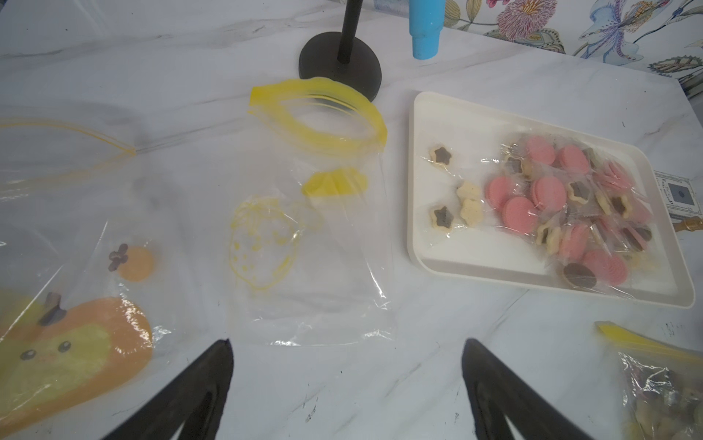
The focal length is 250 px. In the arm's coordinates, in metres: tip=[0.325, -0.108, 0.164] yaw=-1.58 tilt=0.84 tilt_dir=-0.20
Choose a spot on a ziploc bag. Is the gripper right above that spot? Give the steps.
Ziploc bag: pixel (311, 264)
Going straight down, the gripper lands at: (315, 328)
Error right in the picture ≈ -0.007 m
Error up in the picture ≈ 0.056 m
Picture right, in the arm's axes = (cos(yaw), sin(yaw)) = (cos(-1.58), sin(-1.58)) = (-0.009, -1.000)
Picture up, in the arm's axes = (-sin(yaw), cos(yaw)) = (1.000, -0.009)
Move = error right × picture right + error up × picture up = -0.007 × (-0.009, -1.000) + 0.056 × (1.000, -0.009) = (0.056, 0.006) m
New position = tip + move = (0.325, -0.108) + (0.056, 0.006) = (0.381, -0.102) m
Length of the move = √(0.056² + 0.006²) = 0.056 m
Lined up (within 0.02 m)? 0.056 ≥ 0.02, so no
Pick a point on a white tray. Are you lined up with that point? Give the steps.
White tray: pixel (482, 252)
Going straight down, the gripper lands at: (315, 328)
Error right in the picture ≈ 0.190 m
Error up in the picture ≈ 0.074 m
Picture right, in the arm's axes = (cos(yaw), sin(yaw)) = (cos(-1.58), sin(-1.58)) = (-0.009, -1.000)
Picture up, in the arm's axes = (-sin(yaw), cos(yaw)) = (1.000, -0.009)
Move = error right × picture right + error up × picture up = 0.190 × (-0.009, -1.000) + 0.074 × (1.000, -0.009) = (0.072, -0.191) m
New position = tip + move = (0.325, -0.108) + (0.072, -0.191) = (0.397, -0.299) m
Length of the move = √(0.072² + (-0.191)²) = 0.204 m
Lined up (within 0.02 m)? 0.204 ≥ 0.02, so no
